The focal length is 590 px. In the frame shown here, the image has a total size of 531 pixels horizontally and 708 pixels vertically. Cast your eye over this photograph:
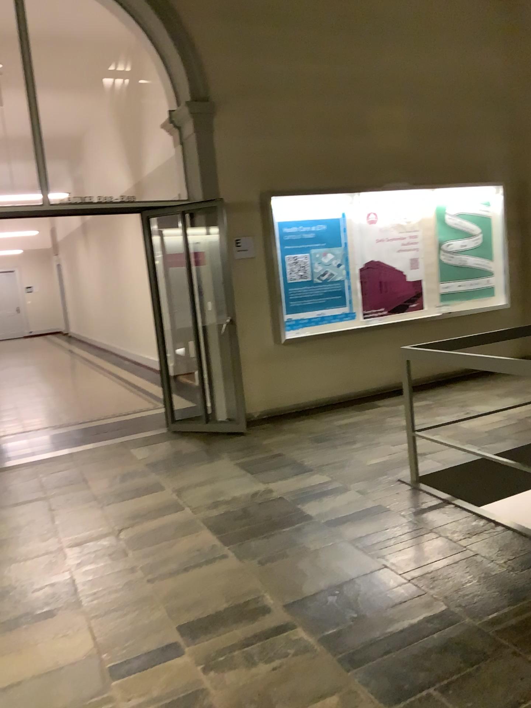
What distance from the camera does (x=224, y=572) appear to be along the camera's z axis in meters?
2.91

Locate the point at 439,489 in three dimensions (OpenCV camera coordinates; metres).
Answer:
(1.10, 0.90, 3.68)

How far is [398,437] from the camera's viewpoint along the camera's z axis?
15.9 ft

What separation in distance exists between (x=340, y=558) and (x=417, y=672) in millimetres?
862

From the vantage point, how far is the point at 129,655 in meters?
2.33

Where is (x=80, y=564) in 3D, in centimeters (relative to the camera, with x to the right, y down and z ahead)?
(-97, 115, 311)

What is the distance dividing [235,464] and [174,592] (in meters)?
1.76

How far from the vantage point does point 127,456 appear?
4867 millimetres

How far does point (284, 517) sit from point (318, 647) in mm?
1231

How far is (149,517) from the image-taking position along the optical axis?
12.0 ft

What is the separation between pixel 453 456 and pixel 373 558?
1.66m

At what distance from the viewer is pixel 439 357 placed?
143 inches

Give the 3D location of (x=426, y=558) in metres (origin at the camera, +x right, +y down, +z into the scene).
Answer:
(0.78, 1.03, 2.85)

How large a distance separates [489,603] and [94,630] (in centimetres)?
167

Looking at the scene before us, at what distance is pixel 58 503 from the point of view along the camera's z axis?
400 centimetres

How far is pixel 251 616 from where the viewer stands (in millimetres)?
2514

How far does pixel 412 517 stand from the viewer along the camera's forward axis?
10.9 ft
